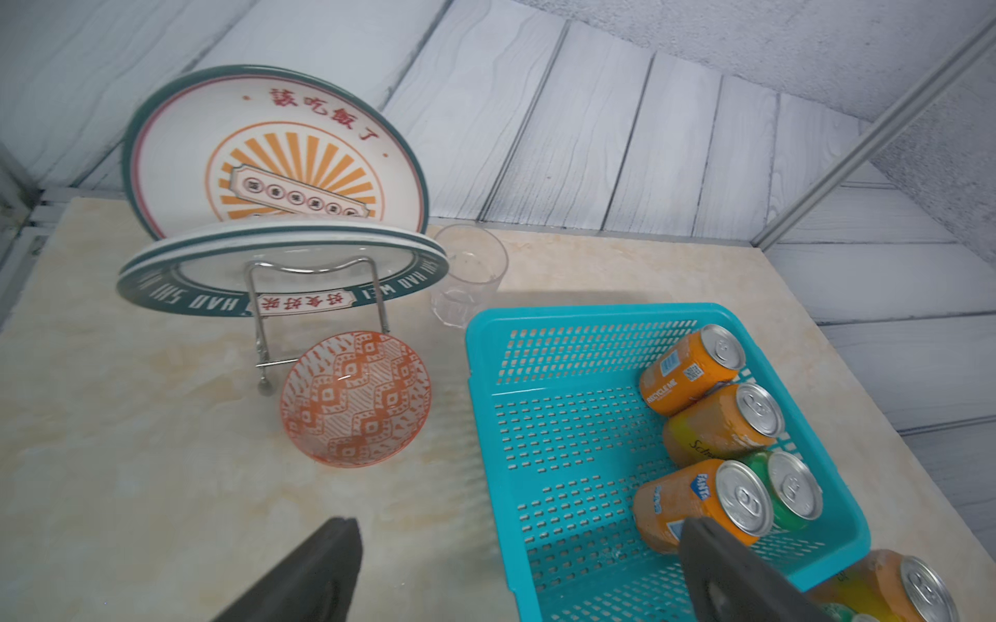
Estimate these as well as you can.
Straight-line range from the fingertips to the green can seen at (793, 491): 33 cm.
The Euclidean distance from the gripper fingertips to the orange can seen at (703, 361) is 34 cm.
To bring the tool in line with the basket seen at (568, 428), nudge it right.
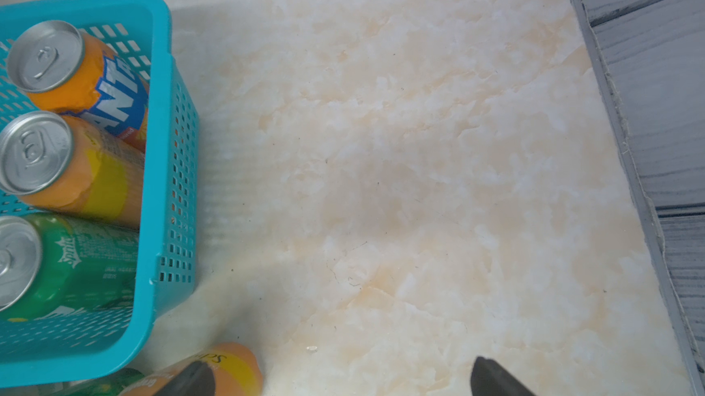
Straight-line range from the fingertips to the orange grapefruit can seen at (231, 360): 16 cm.
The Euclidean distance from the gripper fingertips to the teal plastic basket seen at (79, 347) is 19 cm.
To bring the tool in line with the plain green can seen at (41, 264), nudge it left.
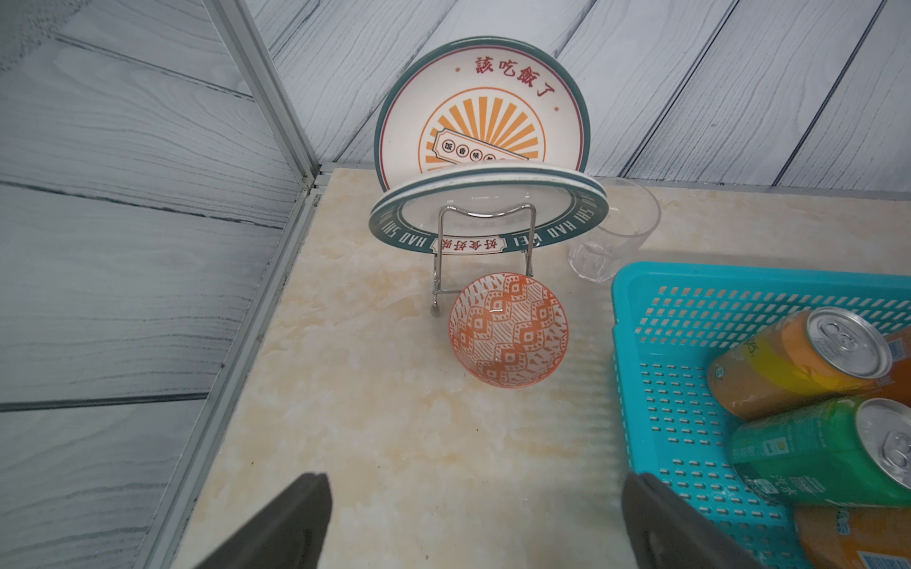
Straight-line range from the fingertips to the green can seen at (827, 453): 28 cm.
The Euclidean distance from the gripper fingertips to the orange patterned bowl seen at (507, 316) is 27 cm.
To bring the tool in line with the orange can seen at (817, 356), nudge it right.
